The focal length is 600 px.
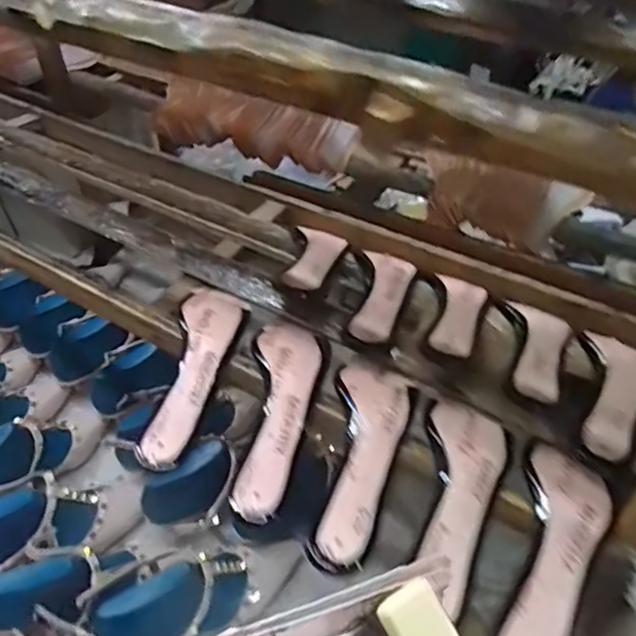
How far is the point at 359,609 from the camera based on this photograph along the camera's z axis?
0.190 meters

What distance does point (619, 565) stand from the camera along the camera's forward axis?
0.450 m

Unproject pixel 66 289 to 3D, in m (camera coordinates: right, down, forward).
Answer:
(-0.271, -0.030, 0.633)

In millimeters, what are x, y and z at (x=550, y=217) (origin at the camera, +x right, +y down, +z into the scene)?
(268, -116, 700)

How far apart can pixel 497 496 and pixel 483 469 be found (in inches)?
0.87

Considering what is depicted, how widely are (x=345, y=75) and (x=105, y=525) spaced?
24.75 inches

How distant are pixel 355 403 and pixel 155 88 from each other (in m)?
0.723

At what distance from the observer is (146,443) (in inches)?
19.83

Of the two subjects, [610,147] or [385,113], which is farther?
[385,113]

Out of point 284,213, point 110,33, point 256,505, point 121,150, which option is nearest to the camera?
point 110,33

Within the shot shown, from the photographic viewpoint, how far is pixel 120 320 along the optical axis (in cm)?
61.5

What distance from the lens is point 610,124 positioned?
0.914 feet

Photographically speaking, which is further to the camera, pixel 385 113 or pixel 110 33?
pixel 110 33

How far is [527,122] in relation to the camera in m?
0.292

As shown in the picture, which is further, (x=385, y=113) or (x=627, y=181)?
(x=385, y=113)

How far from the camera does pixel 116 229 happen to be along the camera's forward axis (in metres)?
0.678

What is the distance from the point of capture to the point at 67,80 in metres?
0.930

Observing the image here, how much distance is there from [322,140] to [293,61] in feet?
1.544

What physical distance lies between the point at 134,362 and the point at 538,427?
1.737ft

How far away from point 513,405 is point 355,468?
0.154m

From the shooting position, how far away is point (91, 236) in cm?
104.9

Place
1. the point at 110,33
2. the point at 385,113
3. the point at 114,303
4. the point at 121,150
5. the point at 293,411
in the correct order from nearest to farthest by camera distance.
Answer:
the point at 385,113 → the point at 110,33 → the point at 293,411 → the point at 114,303 → the point at 121,150

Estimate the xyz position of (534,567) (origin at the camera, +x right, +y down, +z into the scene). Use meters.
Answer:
(0.157, 0.182, 0.443)
